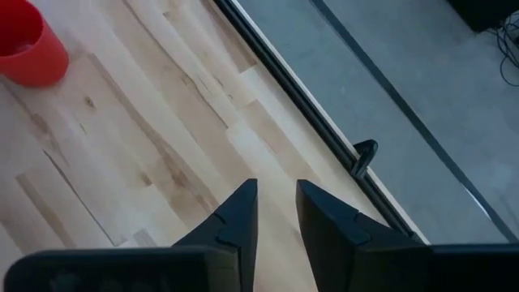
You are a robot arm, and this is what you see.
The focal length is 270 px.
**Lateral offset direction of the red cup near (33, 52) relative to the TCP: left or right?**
Left.

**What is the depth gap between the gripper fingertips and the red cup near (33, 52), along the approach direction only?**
23.4 centimeters.

